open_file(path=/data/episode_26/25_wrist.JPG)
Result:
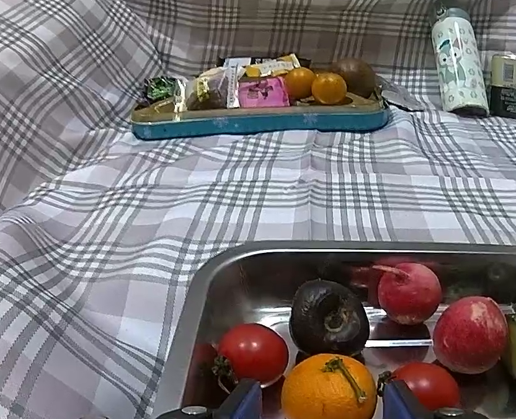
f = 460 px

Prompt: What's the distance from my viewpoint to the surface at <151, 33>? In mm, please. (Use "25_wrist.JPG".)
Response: 666

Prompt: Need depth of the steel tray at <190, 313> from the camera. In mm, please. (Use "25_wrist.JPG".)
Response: 227

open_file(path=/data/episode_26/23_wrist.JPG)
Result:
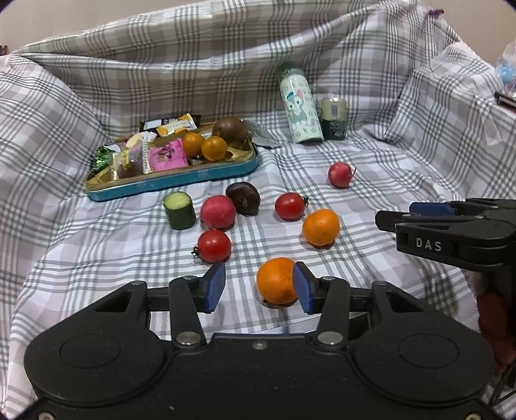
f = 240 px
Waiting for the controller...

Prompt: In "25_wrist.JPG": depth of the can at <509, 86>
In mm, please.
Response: 559

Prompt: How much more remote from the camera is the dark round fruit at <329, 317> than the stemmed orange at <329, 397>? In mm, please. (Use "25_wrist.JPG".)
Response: 51

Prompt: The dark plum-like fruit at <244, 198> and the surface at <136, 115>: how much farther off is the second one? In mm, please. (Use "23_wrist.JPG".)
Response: 169

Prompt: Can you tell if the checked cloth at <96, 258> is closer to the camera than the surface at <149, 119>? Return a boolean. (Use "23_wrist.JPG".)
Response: True

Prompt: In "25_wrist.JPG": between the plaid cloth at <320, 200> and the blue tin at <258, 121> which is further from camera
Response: blue tin

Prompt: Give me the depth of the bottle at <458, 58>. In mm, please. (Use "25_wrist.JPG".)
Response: 566

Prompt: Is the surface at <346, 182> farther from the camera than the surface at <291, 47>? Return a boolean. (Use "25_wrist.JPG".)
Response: False

